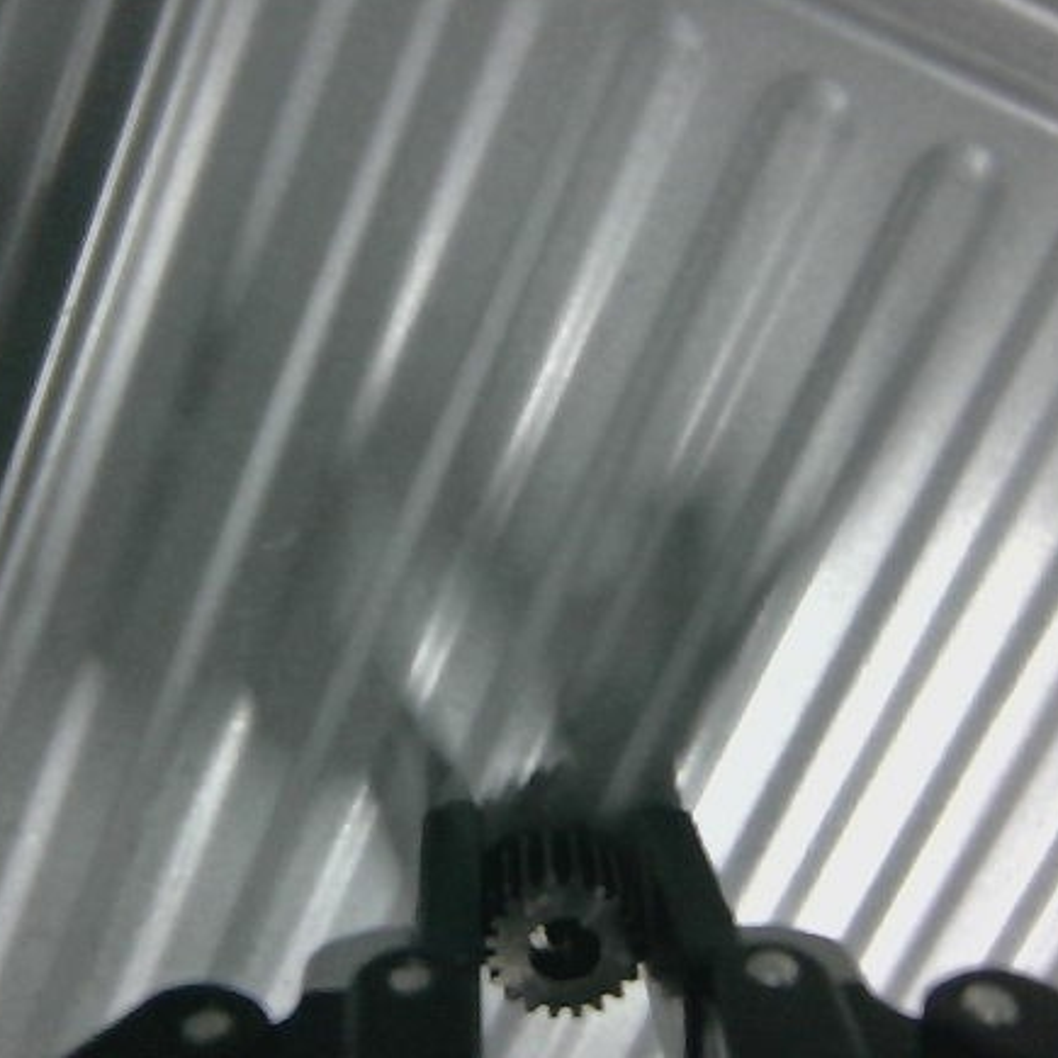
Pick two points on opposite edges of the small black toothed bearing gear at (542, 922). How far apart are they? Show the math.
Real span ≈ 1.6 cm
Opposite edges: (488, 927), (634, 916)
Span in pixels = √((634 − 488)² + (927 − 916)²) = 146 px
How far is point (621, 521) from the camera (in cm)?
14.7
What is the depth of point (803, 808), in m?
0.157
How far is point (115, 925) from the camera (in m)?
0.159
